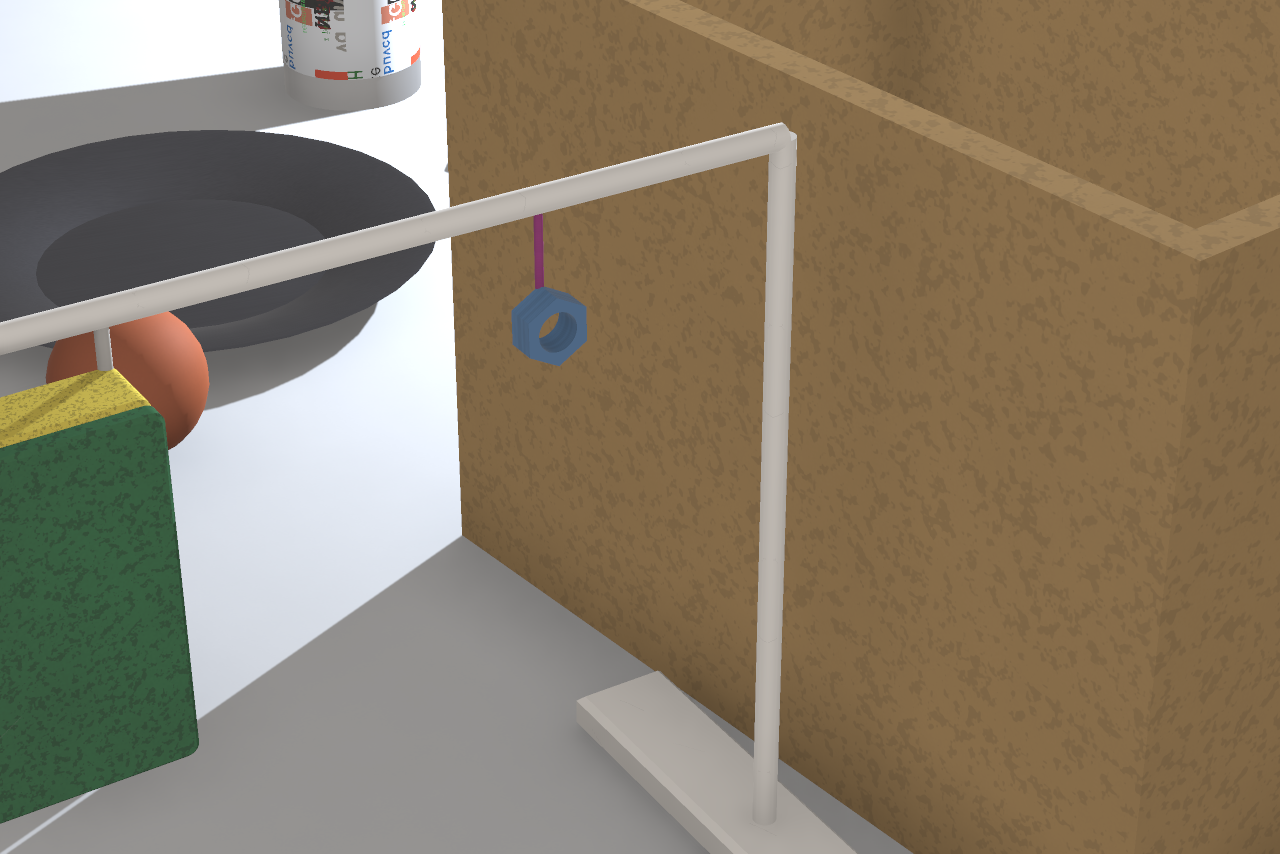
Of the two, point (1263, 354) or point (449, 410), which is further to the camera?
point (449, 410)

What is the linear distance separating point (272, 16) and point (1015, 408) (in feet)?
2.434

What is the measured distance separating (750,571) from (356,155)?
423 mm

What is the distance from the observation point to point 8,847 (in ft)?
2.621

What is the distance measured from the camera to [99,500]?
1.949 feet

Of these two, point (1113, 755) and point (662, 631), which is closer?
point (1113, 755)

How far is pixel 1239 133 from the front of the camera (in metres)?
0.864

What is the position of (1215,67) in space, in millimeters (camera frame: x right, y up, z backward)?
(179, 112, -863)

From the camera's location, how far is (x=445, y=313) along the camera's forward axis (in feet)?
3.568

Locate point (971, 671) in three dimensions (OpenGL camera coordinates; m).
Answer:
(0.089, -0.066, -0.749)

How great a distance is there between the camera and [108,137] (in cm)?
123.4

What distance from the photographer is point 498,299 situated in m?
0.879

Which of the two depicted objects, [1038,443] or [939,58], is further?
[939,58]

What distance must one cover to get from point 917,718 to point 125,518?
0.867 ft

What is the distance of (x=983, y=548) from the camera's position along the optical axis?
72.8 centimetres

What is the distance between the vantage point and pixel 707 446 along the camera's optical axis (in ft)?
2.668

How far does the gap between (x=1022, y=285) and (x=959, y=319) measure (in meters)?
0.027
